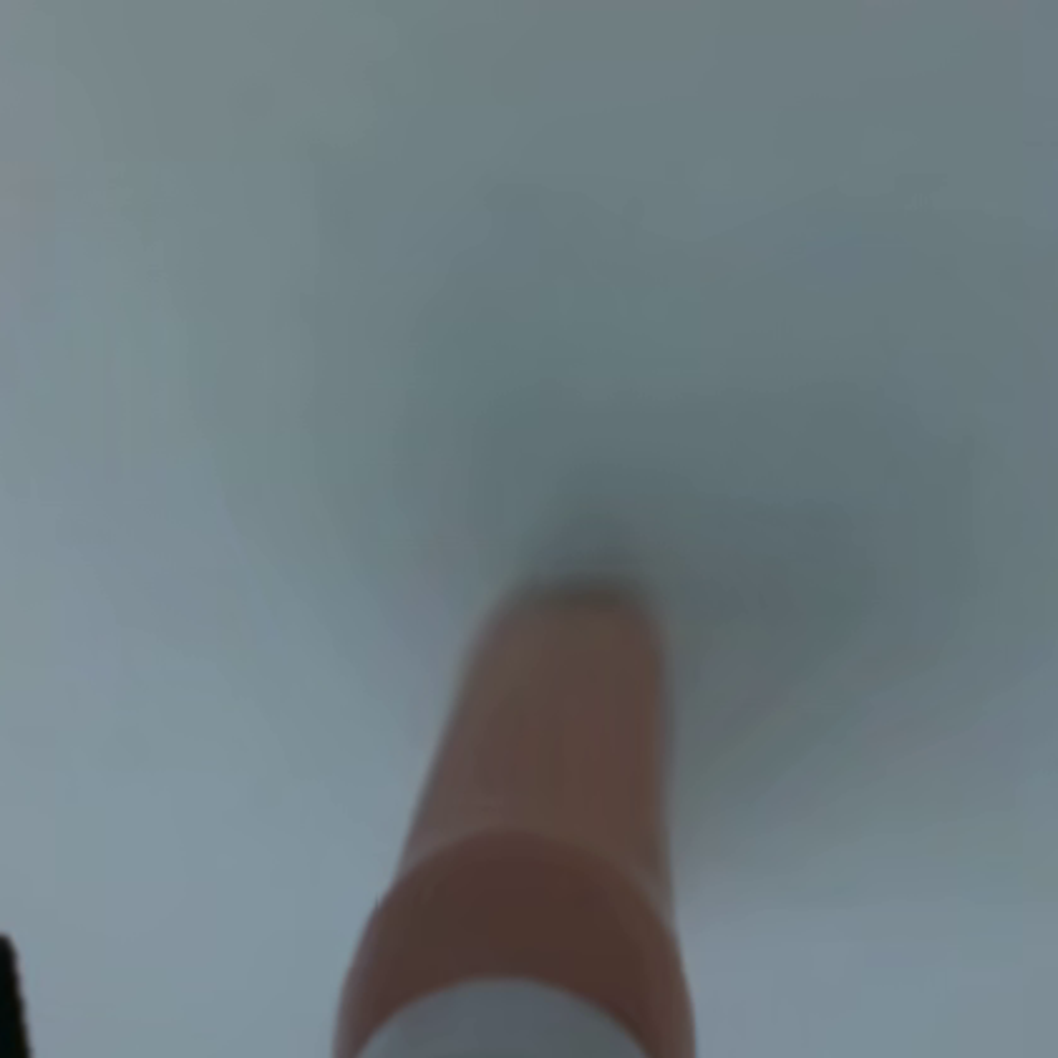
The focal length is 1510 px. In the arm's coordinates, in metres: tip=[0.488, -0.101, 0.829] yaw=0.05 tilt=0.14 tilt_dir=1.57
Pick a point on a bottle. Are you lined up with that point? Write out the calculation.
Bottle: pixel (515, 1056)
Spot straight below the gripper: (592, 969)
Error right in the image ≈ -0.006 m
Error up in the image ≈ -0.002 m
Image right, in the arm's axes = (cos(yaw), sin(yaw)) = (cos(0.05), sin(0.05)) = (0.999, 0.050)
Image up, in the arm's axes = (-sin(yaw), cos(yaw)) = (-0.050, 0.999)
Move = error right × image right + error up × image up = -0.006 × (0.999, 0.050) + (-0.002) × (-0.050, 0.999) = (-0.006, -0.002) m
Target = tip + move = (0.488, -0.101) + (-0.006, -0.002) = (0.482, -0.103) m
Distance to move = √((-0.006)² + (-0.002)²) = 0.006 m
Lined up (within 0.02 m)? 0.006 < 0.02, so yes
